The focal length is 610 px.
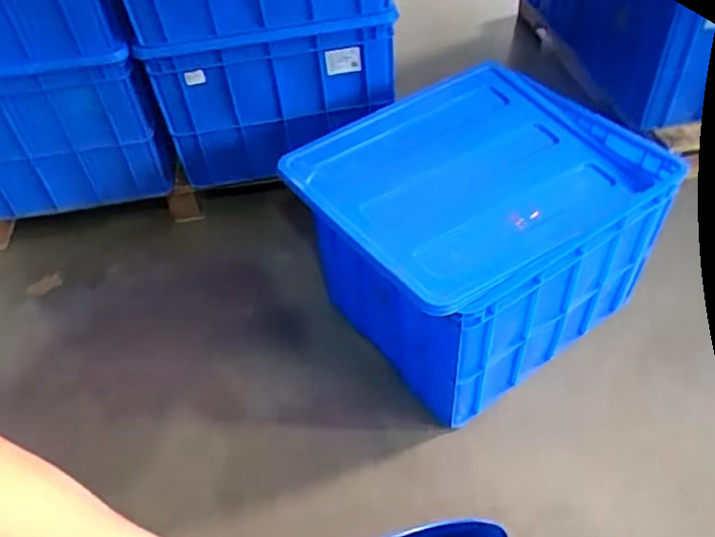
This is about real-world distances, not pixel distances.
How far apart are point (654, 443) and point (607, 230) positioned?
0.386 m

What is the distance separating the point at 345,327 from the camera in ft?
4.807

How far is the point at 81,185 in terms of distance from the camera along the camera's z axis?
4.933 feet

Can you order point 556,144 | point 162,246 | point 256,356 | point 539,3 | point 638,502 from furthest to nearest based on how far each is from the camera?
point 539,3 → point 162,246 → point 256,356 → point 556,144 → point 638,502

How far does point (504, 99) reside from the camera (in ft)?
4.208

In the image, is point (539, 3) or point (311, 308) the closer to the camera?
point (311, 308)

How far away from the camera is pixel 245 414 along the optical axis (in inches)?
51.75

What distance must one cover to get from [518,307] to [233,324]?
73.0cm

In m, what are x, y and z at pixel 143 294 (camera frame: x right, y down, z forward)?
(-0.543, 0.067, 1.539)

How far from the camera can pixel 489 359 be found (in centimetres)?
110.3

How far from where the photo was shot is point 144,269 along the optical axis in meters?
1.608

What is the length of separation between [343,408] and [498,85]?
76.5 centimetres

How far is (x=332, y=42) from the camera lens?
4.395ft

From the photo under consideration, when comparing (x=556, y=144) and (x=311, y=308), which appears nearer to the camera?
(x=556, y=144)

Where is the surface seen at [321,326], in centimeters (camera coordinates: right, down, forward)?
(-8.6, 13.9, 145.6)

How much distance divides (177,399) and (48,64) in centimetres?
77.3

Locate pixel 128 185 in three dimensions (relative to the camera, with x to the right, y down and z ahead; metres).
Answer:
(-0.571, -0.207, 1.517)

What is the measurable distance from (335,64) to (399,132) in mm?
264

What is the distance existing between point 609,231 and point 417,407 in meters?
0.532

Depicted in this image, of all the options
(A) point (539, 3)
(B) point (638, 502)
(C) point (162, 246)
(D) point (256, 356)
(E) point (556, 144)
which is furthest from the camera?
(A) point (539, 3)

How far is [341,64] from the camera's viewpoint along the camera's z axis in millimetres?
1372

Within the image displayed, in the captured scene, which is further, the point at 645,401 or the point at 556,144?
the point at 556,144

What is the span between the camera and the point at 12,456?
0.333 meters
